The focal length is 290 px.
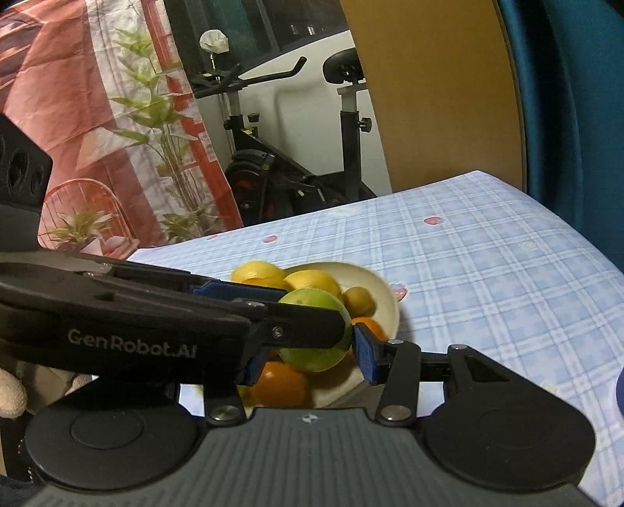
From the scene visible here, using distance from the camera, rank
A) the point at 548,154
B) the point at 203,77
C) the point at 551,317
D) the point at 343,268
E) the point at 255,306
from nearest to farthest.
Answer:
the point at 255,306 → the point at 551,317 → the point at 343,268 → the point at 548,154 → the point at 203,77

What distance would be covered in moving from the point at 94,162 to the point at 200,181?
494 mm

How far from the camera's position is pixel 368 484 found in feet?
0.121

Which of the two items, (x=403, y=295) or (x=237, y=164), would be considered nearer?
(x=403, y=295)

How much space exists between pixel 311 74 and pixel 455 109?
96.1 centimetres

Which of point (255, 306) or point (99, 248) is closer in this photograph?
point (255, 306)

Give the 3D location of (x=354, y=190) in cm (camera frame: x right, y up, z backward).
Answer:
(17.6, 26.6, -112.0)

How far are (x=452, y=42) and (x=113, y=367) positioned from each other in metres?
0.633

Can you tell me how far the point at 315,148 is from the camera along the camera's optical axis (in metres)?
1.424

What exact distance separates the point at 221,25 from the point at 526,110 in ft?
6.206

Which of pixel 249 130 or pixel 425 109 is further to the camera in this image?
pixel 249 130

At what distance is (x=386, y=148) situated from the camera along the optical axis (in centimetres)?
61.5

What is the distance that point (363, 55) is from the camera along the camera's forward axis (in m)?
0.502

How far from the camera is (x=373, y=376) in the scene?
0.096 metres

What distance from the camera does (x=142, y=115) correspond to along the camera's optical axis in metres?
0.946

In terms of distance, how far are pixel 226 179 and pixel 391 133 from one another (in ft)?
3.088

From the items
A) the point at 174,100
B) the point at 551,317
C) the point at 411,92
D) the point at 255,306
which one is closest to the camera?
the point at 255,306

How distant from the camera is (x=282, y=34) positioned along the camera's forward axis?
1.242 m

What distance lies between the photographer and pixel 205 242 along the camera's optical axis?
596 millimetres

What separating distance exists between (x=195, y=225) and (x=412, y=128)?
1000 millimetres

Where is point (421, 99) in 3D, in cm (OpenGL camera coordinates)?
(22.7, 32.2, -49.9)

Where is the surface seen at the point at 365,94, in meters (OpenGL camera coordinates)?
(0.237, 0.700, -1.093)

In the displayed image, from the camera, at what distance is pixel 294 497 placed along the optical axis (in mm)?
34
